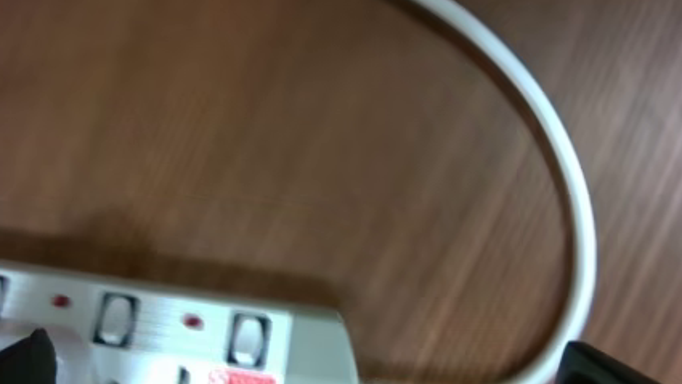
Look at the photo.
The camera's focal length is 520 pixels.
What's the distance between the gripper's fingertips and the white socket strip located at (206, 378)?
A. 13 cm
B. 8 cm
A.

